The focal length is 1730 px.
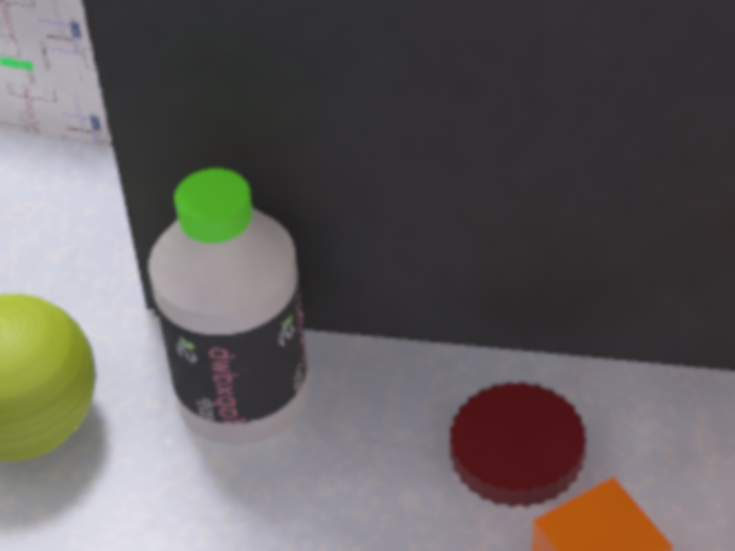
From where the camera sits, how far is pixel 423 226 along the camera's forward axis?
0.755 m

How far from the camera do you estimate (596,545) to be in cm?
68.6

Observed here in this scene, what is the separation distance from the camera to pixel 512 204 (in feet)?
2.414

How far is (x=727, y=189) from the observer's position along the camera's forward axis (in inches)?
27.88

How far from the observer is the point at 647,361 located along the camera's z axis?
0.797 metres

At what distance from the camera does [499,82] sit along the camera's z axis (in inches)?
27.02

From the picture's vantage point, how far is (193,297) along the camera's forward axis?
2.339ft
